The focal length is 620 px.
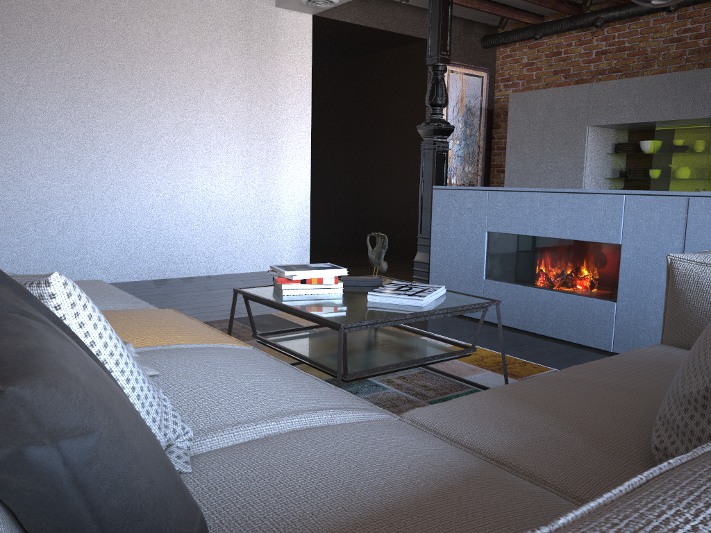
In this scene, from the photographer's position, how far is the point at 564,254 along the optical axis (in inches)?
133

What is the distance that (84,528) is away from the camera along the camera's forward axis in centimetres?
51

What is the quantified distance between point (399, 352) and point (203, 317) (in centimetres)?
181

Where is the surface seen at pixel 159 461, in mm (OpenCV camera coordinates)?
(-200, 195, 629)

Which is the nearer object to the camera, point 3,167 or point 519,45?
point 3,167

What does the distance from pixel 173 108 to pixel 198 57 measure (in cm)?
50

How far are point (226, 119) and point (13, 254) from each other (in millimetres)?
2045

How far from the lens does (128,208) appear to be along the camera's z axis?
16.5 feet

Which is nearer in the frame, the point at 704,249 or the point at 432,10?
the point at 704,249

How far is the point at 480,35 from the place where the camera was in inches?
283

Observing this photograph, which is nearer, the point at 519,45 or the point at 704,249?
the point at 704,249

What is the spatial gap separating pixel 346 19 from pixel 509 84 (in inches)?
89.5

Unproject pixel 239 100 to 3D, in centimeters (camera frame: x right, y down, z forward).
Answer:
(-103, -151, 549)

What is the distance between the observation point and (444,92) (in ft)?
14.2

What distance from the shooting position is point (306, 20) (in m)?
5.79

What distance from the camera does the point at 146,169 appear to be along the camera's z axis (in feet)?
16.6

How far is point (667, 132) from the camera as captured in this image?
5459 mm

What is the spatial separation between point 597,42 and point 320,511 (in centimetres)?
664

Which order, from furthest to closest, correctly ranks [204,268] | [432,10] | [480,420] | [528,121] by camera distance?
[528,121] → [204,268] → [432,10] → [480,420]

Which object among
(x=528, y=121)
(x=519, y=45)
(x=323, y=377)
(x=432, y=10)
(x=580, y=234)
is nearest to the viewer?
(x=323, y=377)

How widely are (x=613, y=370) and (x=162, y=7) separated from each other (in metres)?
4.72

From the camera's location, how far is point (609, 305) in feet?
10.3

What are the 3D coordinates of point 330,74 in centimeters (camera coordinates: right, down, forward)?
(-33, -262, 822)
